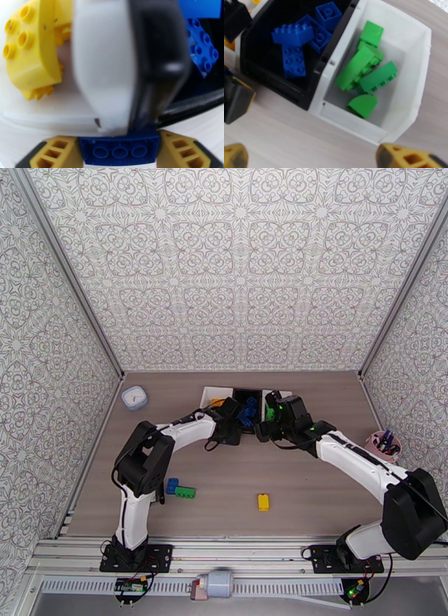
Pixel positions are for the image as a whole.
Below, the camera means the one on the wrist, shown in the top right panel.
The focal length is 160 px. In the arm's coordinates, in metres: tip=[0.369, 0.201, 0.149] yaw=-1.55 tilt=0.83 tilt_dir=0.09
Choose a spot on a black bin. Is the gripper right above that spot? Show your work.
Black bin: pixel (277, 90)
Where the gripper would land: (322, 141)
Gap right in the image ≈ -0.059 m
Gap up in the image ≈ 0.068 m
Image right, in the arm's axes = (cos(yaw), sin(yaw)) = (cos(-1.55), sin(-1.55)) = (0.021, -1.000)
Image up, in the arm's axes = (-sin(yaw), cos(yaw)) = (1.000, 0.021)
Move = gap right × image right + gap up × image up = -0.059 × (0.021, -1.000) + 0.068 × (1.000, 0.021) = (0.067, 0.060) m
Goal = tip + move = (0.369, 0.201) + (0.067, 0.060) = (0.436, 0.261) m
Distance to move = √(0.067² + 0.060²) = 0.090 m
Lined up (within 0.02 m)? 0.090 ≥ 0.02, so no
